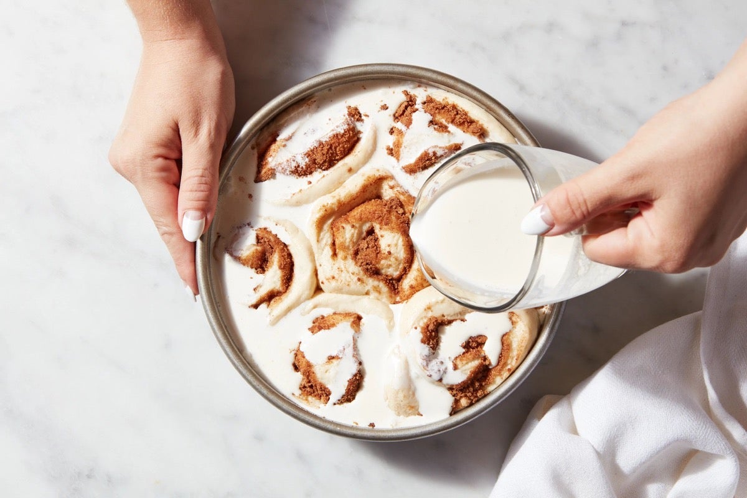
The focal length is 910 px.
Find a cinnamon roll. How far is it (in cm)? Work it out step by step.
Pixel: (366, 239)
Opposite edges: (353, 176), (380, 299)
Span in the image = √((380 - 353)² + (299 - 176)²) = 126 px
True span ≈ 8.3 cm
Depth = focal length · true span / span in the image = 910 · 8.3 / 126 = 59.9 cm
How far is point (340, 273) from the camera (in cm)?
59.9
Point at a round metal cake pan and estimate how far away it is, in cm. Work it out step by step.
Pixel: (208, 240)
Opposite edges: (355, 67), (361, 437)
Span in the image = √((361 - 355)² + (437 - 67)²) = 370 px
True span ≈ 24.5 cm
Depth = focal length · true span / span in the image = 910 · 24.5 / 370 = 60.3 cm
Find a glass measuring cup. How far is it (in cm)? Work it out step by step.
Pixel: (492, 231)
Opposite edges: (431, 175), (582, 293)
Span in the image = √((582 - 431)² + (293 - 175)²) = 192 px
True span ≈ 11.3 cm
Depth = focal length · true span / span in the image = 910 · 11.3 / 192 = 53.6 cm
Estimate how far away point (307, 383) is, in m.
0.607
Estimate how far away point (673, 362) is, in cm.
63.8
